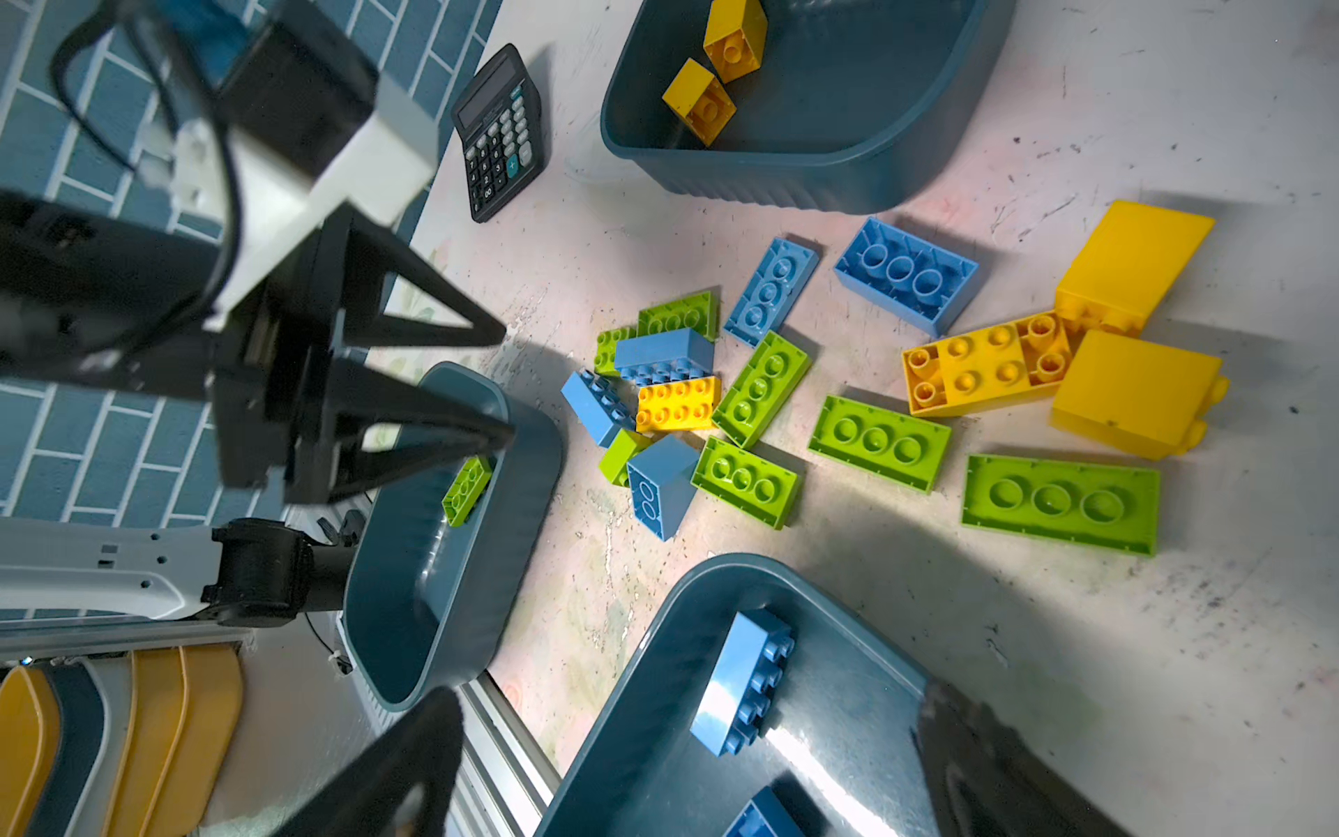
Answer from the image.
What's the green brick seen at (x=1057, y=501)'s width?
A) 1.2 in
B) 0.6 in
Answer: A
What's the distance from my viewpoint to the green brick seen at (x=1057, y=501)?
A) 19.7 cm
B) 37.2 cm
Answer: A
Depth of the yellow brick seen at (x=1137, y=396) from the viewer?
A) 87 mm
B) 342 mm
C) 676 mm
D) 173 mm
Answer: D
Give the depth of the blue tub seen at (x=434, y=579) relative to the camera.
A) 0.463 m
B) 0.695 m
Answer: A
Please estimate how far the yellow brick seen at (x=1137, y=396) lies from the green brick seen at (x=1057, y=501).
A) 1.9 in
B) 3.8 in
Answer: A
